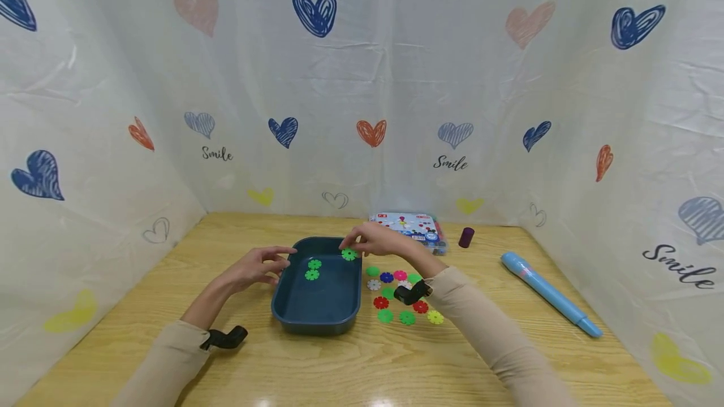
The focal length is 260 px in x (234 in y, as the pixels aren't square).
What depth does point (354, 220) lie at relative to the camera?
83.0 centimetres

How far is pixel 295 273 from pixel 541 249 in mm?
678

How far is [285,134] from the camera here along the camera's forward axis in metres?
0.62

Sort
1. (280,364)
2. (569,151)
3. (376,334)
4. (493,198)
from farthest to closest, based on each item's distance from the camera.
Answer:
(493,198) → (569,151) → (376,334) → (280,364)

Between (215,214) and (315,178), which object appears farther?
(215,214)

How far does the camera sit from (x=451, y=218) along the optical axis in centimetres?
81.6

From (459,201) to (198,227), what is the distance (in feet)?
2.50

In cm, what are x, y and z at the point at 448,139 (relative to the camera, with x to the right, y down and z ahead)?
(20.2, -17.4, 63.6)

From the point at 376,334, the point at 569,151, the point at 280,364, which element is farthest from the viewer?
the point at 569,151

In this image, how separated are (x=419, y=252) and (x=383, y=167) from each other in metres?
0.33

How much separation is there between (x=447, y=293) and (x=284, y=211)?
58.9 cm

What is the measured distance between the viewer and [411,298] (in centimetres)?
44.7

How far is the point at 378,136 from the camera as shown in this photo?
0.63m

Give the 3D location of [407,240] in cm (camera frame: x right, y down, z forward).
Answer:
(7.3, 7.2, 45.5)

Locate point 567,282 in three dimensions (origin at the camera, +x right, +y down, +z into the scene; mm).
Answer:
(495, 213, 639)

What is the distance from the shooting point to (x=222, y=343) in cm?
43.5

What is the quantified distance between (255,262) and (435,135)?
505mm

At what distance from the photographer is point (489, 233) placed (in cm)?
81.4

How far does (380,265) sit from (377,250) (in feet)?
0.66

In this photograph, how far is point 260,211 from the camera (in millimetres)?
829

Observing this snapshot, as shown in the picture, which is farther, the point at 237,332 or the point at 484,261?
the point at 484,261

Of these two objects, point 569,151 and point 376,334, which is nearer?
point 376,334

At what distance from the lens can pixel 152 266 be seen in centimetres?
62.0
